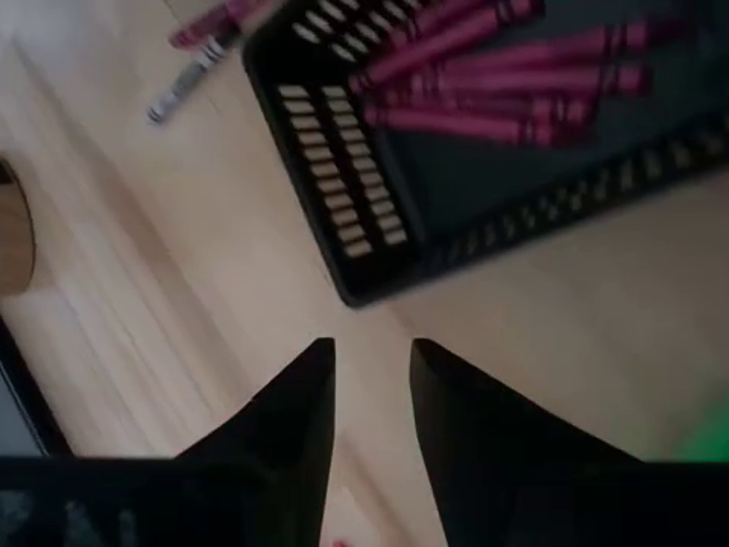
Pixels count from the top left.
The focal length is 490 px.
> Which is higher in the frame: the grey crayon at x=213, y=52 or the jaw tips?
The grey crayon at x=213, y=52.
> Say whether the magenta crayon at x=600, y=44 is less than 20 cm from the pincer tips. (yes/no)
Yes.
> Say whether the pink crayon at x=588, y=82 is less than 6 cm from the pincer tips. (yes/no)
No.
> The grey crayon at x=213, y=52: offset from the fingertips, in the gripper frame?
Left: 7.6 cm, up: 8.0 cm and forward: 19.5 cm.
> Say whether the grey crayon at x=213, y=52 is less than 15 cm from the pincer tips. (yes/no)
No.
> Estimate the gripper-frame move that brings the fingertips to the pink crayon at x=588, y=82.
Right: 7.7 cm, up: 6.1 cm and forward: 8.3 cm.
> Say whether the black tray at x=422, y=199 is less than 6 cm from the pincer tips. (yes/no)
No.
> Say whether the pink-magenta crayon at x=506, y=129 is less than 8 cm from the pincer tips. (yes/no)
No.
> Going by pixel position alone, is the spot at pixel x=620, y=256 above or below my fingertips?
Above.
